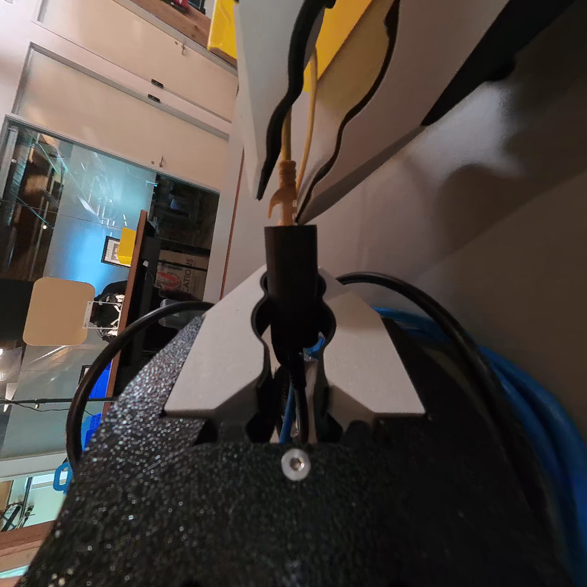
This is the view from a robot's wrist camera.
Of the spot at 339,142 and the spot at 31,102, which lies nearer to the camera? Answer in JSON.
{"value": "spot at 339,142"}

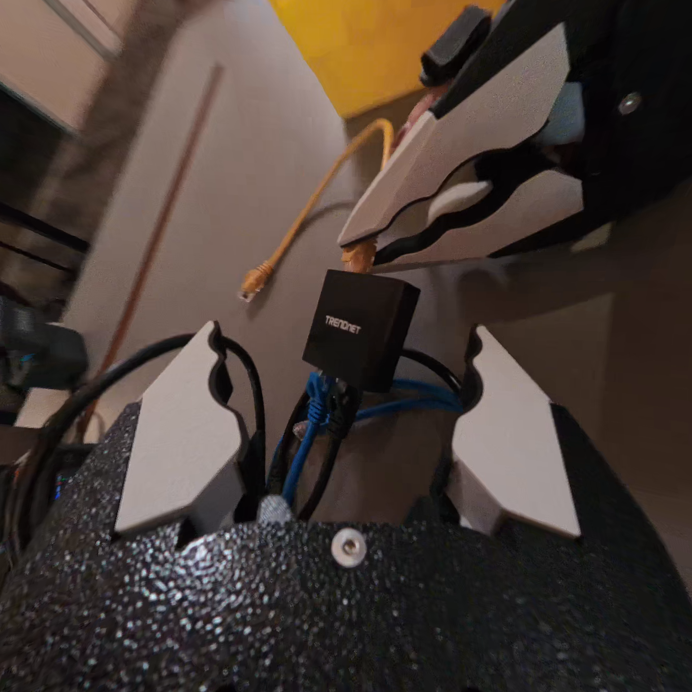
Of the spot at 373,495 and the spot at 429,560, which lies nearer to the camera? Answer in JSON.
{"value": "spot at 429,560"}

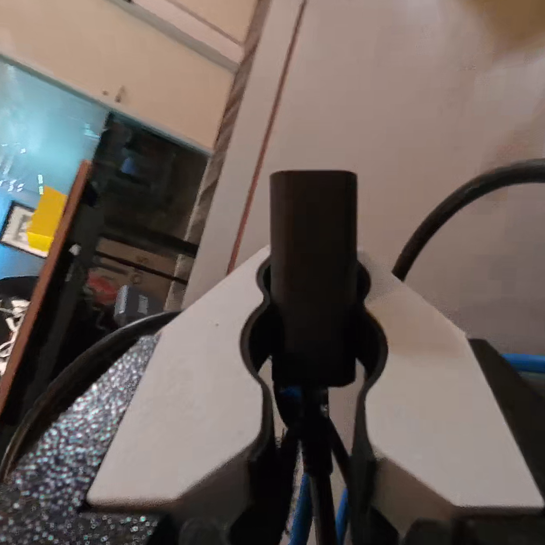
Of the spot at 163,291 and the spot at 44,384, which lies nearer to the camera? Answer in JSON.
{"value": "spot at 44,384"}

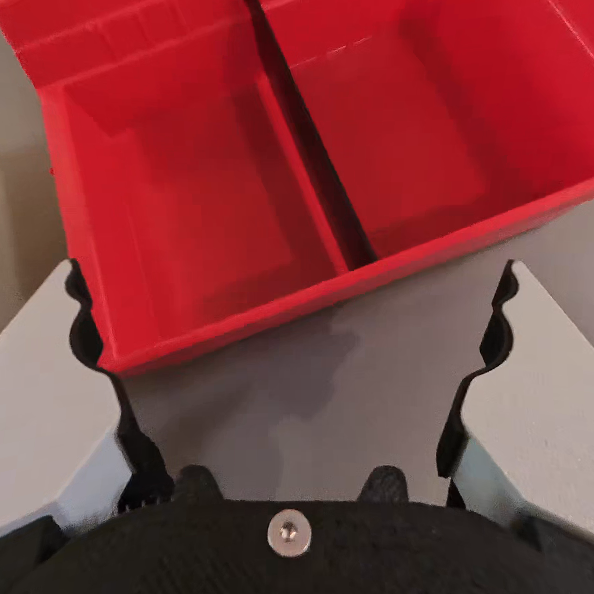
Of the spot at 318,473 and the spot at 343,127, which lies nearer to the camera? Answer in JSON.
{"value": "spot at 318,473"}

